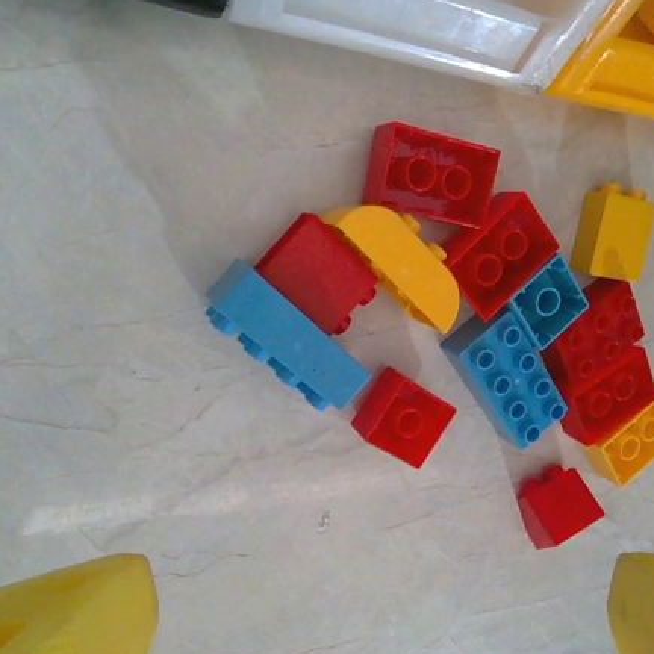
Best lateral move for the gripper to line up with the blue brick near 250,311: left.
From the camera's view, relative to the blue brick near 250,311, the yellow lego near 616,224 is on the right.
